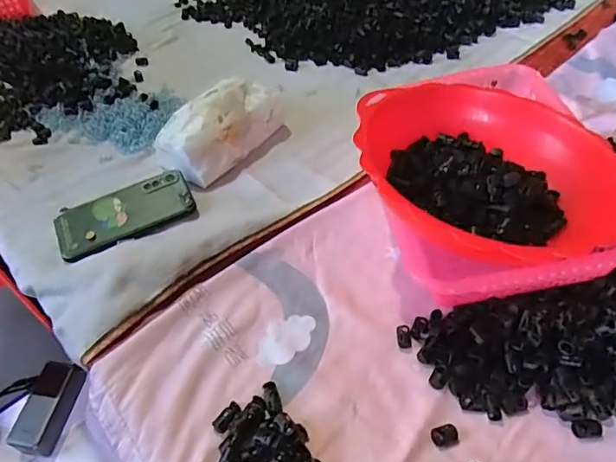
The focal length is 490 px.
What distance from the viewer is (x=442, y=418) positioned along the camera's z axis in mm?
416

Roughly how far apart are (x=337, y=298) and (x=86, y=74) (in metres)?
0.563

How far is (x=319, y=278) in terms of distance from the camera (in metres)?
0.519

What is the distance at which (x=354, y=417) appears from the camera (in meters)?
0.421

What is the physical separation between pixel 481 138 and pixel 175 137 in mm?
358

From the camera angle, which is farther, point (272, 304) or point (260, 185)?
point (260, 185)

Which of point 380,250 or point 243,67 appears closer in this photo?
point 380,250

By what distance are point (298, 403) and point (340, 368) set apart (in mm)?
50

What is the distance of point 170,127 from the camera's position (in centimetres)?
60.4

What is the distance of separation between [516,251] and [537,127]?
0.604ft

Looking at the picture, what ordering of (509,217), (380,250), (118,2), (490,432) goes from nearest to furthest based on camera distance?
(490,432), (509,217), (380,250), (118,2)

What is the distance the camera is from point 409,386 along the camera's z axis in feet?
1.431

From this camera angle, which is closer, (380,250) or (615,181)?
(615,181)

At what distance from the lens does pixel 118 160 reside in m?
0.665

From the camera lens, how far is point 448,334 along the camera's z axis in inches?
17.67

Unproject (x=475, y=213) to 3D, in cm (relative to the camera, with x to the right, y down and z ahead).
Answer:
(15.4, -1.6, 45.7)

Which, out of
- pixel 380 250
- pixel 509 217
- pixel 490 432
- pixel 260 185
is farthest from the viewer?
pixel 260 185

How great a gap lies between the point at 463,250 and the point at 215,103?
14.63 inches

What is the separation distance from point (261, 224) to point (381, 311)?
0.551 feet

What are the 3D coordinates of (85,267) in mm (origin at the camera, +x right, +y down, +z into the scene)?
(-241, 40, 520)

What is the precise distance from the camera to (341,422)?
1.374ft

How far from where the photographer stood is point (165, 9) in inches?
37.49

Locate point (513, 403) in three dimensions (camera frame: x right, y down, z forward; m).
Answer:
(0.171, 0.144, 0.417)
